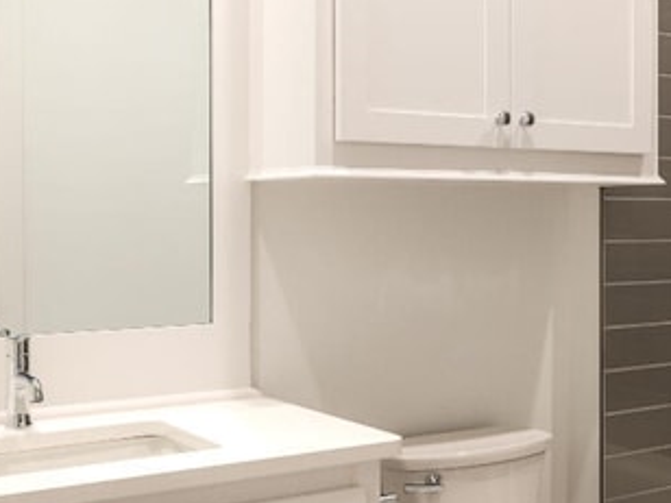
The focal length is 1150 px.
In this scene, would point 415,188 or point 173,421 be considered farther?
point 415,188

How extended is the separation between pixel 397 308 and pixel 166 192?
1.82 feet

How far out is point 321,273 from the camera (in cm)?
234

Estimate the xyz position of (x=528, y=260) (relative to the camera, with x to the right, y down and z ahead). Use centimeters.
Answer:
(44, 2, 258)

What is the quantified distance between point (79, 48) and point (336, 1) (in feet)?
1.59

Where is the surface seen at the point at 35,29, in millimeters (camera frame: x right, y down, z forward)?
(-523, -391, 2068)

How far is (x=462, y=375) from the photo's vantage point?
2517 millimetres

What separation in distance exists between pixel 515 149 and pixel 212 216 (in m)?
0.59

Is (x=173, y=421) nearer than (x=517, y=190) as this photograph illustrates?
Yes

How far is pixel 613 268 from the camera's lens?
266cm

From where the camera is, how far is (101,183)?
7.03 ft

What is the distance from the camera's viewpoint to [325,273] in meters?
2.34

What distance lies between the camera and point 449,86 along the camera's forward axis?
2.08 meters

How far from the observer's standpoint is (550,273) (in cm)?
261

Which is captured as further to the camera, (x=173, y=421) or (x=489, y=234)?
(x=489, y=234)

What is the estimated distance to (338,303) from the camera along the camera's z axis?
2359 millimetres

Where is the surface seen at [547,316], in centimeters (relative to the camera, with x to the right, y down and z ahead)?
(49, 15, 261)

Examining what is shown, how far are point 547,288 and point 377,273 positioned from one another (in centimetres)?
45

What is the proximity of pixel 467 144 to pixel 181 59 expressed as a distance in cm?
56

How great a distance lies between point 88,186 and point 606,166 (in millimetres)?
1010

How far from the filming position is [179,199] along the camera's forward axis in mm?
2209
